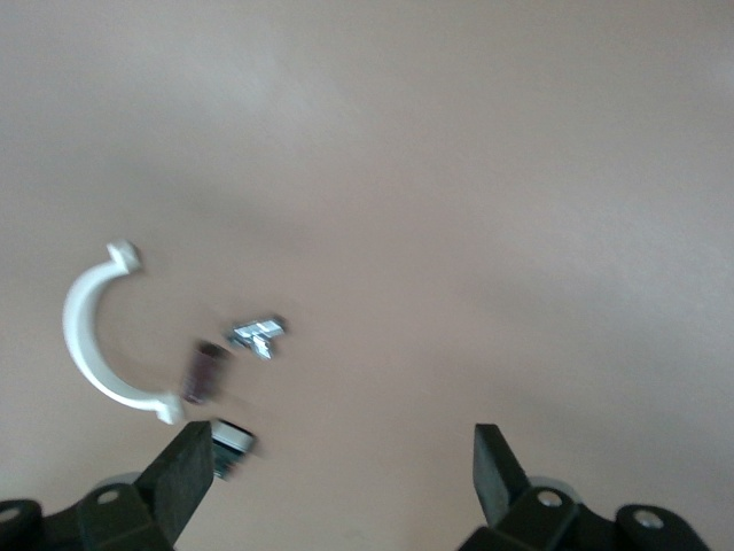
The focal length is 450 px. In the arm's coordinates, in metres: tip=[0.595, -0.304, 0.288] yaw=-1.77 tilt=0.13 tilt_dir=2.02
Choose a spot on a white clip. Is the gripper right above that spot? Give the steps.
White clip: at (79, 327)
Going straight down, the gripper lands at: (389, 294)
Gap right in the picture ~ -0.337 m
Gap up in the picture ~ -0.034 m
Picture right, in the arm's axes = (cos(yaw), sin(yaw)) = (cos(-1.77), sin(-1.77)) = (-0.198, -0.980)
Picture up, in the arm's axes = (-sin(yaw), cos(yaw)) = (0.980, -0.198)
Move = gap right * picture right + gap up * picture up = -0.337 * (-0.198, -0.980) + (-0.034) * (0.980, -0.198) = (0.033, 0.337) m
Goal = tip + move = (0.595, -0.304) + (0.033, 0.337) = (0.628, 0.033) m
Length of the move = sqrt(0.033**2 + 0.337**2) = 0.339 m
Lined up (within 0.02 m)? 0.339 >= 0.02, so no
